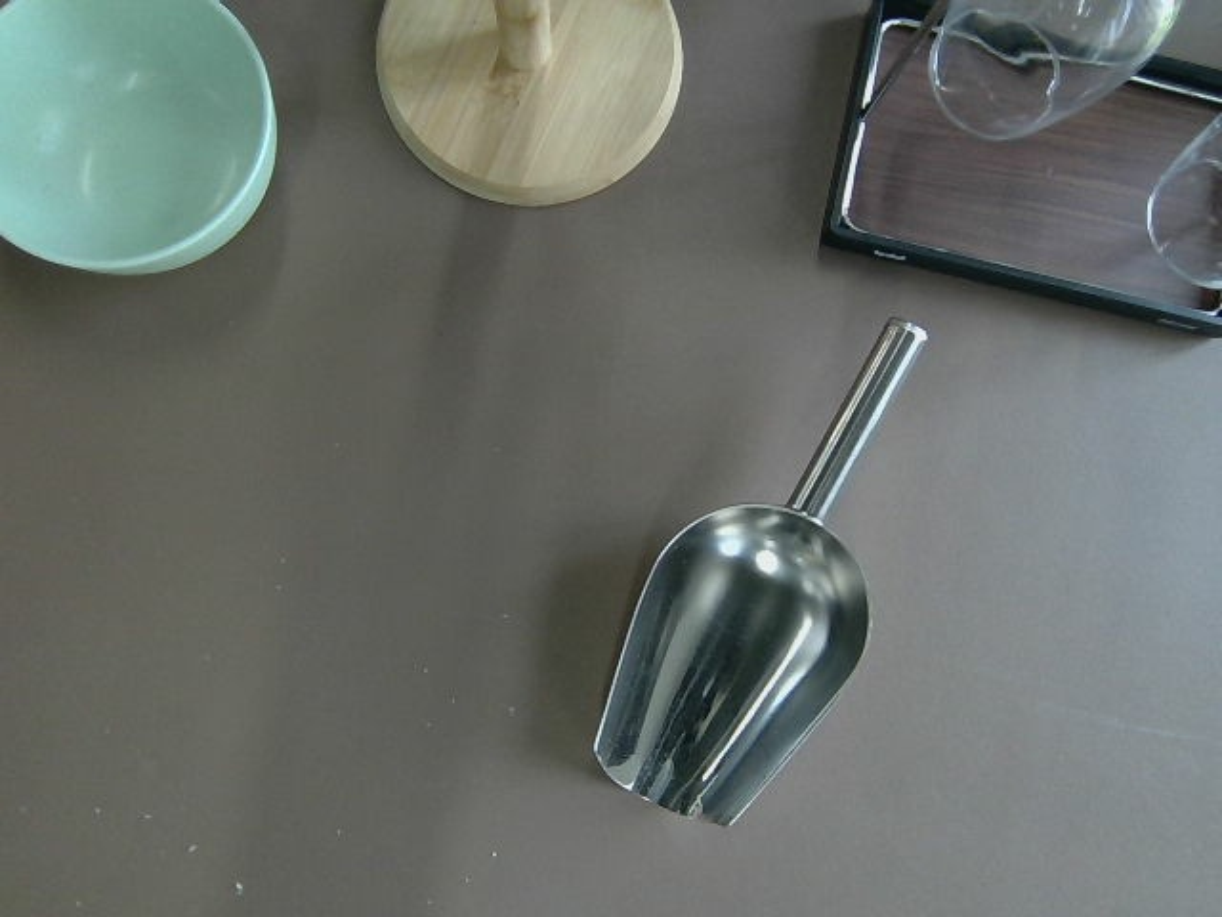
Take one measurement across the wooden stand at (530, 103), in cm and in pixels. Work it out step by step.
Physical size ≈ 14.0 cm
Edge pixels: (386, 103), (674, 103)
Size in pixels = 674 - 386 = 288 px
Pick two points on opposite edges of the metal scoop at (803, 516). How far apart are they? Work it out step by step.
Physical size ≈ 23.6 cm
Edge pixels: (660, 803), (901, 321)
Size in pixels = √((901 - 660)² + (803 - 321)²) = 539 px
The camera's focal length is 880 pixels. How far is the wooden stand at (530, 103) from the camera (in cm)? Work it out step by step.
Distance from the camera = focal length × physical size / size in pixels = 880 × 14.0 / 288 = 42.8 cm
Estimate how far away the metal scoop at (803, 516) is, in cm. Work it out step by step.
Distance from the camera = focal length × physical size / size in pixels = 880 × 23.6 / 539 = 38.5 cm
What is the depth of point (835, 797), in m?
0.408
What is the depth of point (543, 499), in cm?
41.8
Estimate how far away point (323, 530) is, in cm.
41.1
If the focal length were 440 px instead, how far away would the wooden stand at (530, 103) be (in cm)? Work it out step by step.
Distance from the camera = focal length × physical size / size in pixels = 440 × 14.0 / 288 = 21.4 cm
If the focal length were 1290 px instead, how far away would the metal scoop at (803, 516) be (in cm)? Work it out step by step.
Distance from the camera = focal length × physical size / size in pixels = 1290 × 23.6 / 539 = 56.5 cm
